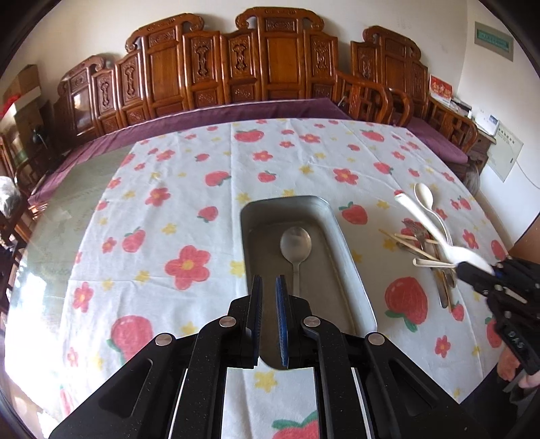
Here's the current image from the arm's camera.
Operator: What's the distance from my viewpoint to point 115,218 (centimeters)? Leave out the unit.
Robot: 33.5
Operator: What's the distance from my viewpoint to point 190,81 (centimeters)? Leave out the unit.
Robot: 91.8
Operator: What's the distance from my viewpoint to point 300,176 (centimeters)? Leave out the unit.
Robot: 39.8
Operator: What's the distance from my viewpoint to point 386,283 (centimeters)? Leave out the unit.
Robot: 25.4
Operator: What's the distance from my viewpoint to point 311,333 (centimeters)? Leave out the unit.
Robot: 7.4
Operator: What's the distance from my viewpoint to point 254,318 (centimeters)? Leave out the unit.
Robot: 8.4
